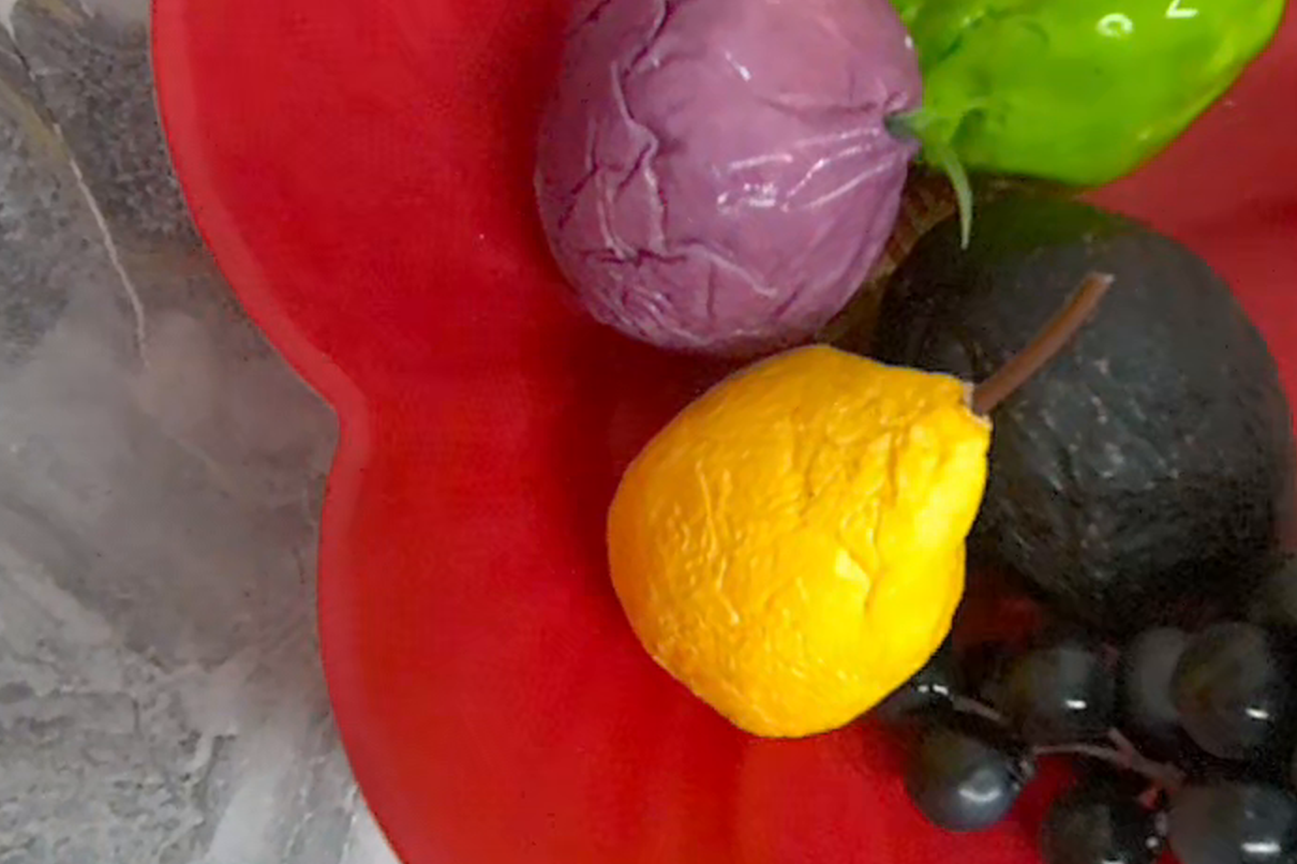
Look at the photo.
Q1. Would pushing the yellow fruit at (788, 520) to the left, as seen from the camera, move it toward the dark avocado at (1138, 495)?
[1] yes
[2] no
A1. 2

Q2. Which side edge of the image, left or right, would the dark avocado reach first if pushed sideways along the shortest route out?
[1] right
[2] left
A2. 1

